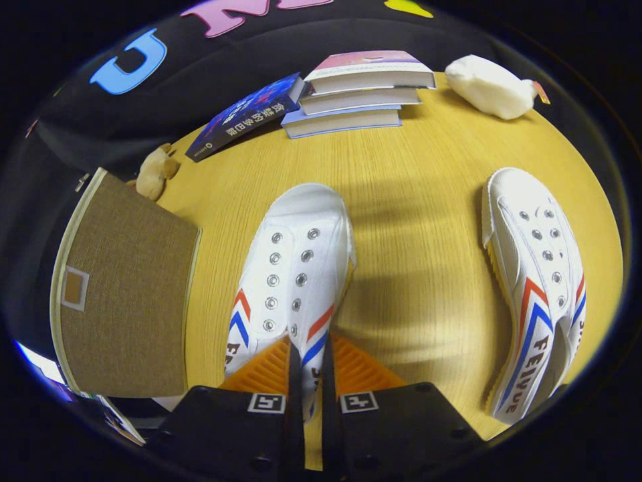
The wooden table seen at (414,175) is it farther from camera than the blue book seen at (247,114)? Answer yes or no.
no

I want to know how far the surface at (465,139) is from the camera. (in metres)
~0.208 m

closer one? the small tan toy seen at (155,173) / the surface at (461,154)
the surface at (461,154)

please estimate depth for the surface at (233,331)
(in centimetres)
~13.7 cm

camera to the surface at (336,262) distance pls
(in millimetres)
~139 mm

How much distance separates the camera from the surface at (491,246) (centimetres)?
~13.0 cm

